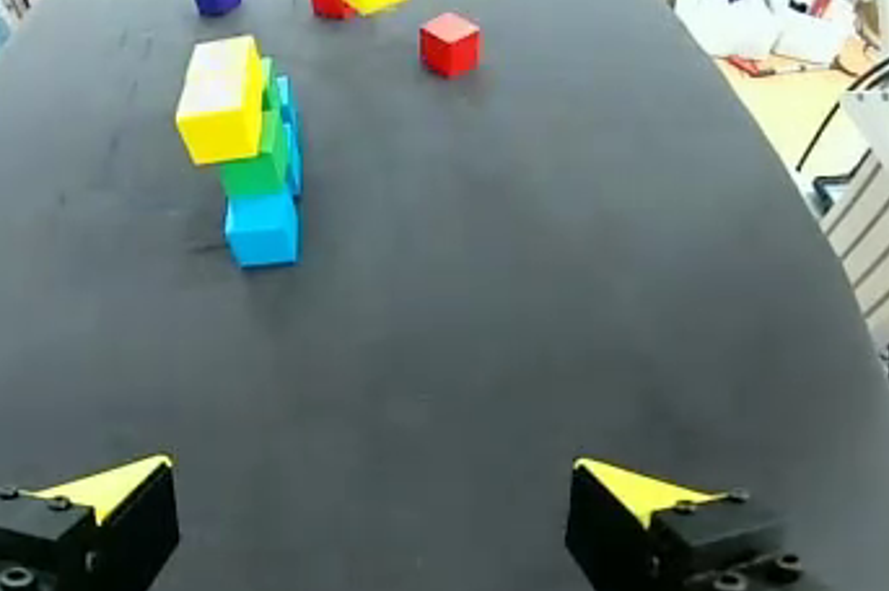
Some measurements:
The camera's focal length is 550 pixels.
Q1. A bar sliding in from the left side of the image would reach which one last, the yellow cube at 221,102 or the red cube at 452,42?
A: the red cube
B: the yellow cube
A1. A

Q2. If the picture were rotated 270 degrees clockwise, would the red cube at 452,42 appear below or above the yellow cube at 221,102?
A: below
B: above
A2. B

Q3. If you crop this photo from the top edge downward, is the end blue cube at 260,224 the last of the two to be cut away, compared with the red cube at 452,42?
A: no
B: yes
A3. B

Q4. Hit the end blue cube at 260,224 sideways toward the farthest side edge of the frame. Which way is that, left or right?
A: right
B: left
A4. A

